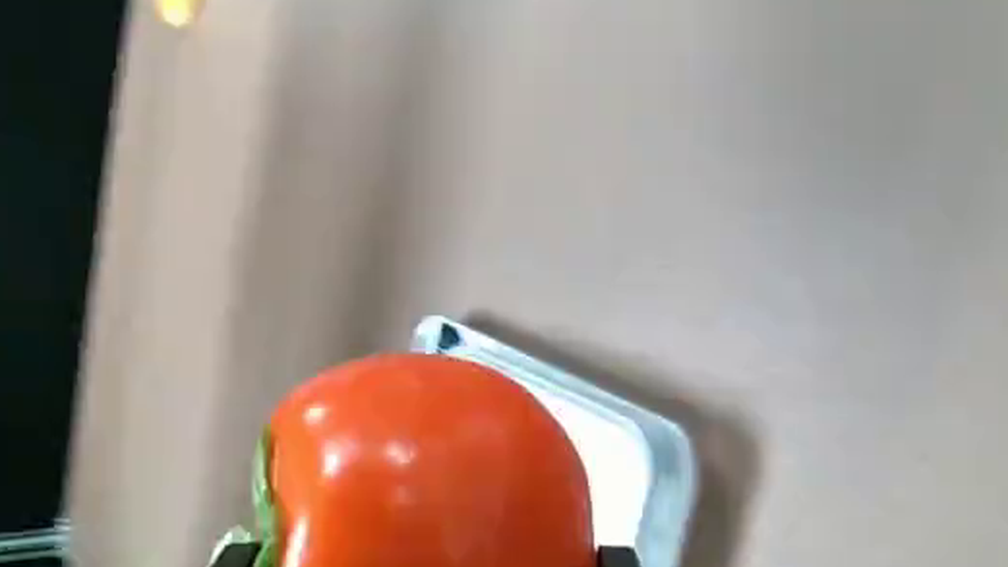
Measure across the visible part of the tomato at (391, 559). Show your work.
Real size ≈ 5.4 cm
Endpoints: (277, 559), (594, 559)
Apparent size = 594 - 277 = 317 px
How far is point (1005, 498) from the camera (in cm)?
22.2
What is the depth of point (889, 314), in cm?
25.1
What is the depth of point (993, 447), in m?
0.23
